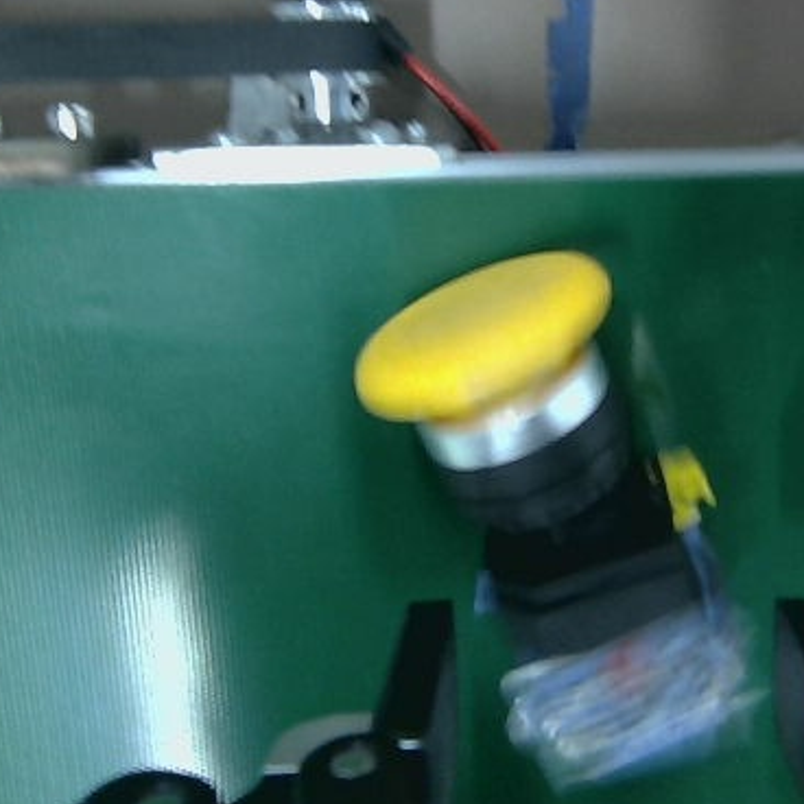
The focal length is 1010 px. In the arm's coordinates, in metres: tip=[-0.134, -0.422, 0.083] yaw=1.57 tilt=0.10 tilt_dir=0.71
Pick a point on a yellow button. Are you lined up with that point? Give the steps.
Yellow button: at (490, 335)
Where the gripper would land: (602, 624)
Error right in the image ~ -0.018 m
Error up in the image ~ 0.052 m
Image right, in the arm's axes = (cos(yaw), sin(yaw)) = (cos(1.57), sin(1.57)) = (0.001, 1.000)
Image up, in the arm's axes = (-sin(yaw), cos(yaw)) = (-1.000, 0.001)
Move = error right * image right + error up * image up = -0.018 * (0.001, 1.000) + 0.052 * (-1.000, 0.001) = (-0.052, -0.018) m
Goal = tip + move = (-0.134, -0.422) + (-0.052, -0.018) = (-0.186, -0.440) m
Distance to move = sqrt((-0.052)**2 + (-0.018)**2) = 0.055 m
Lined up (within 0.02 m)? 0.055 >= 0.02, so no
